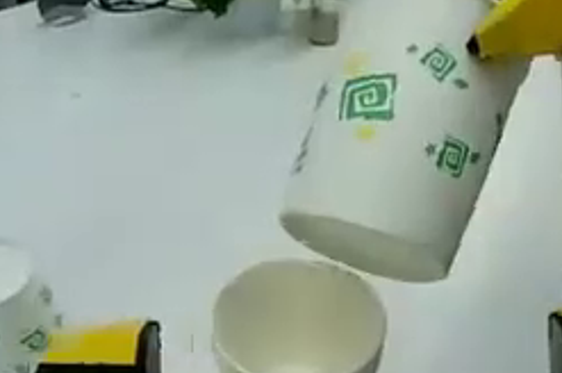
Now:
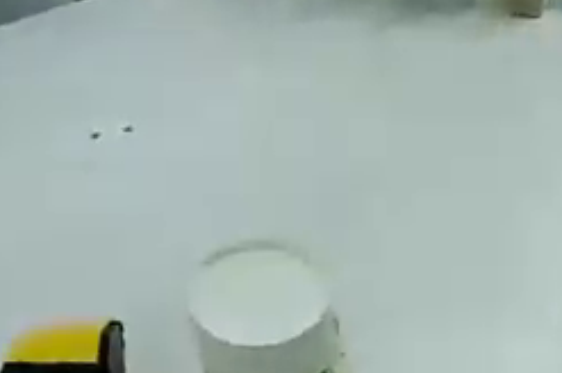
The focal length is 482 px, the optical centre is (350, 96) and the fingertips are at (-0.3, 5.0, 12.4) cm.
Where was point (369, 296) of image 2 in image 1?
[122, 300]
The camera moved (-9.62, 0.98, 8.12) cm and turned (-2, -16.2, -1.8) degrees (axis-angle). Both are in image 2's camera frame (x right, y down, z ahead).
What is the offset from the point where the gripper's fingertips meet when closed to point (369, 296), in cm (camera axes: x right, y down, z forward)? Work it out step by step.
Match in image 1: (122, 300)
Lens distortion: too large to triangulate
Depth by eye: about 26.3 cm
Right of the camera: about 1.1 cm
Down from the camera: about 11.6 cm
Offset = (right, down, depth) - fingertips = (1.1, 11.6, 26.3) - (-0.3, 5.0, 12.4) = (1.4, 6.6, 13.9) cm
Between the fingers? no
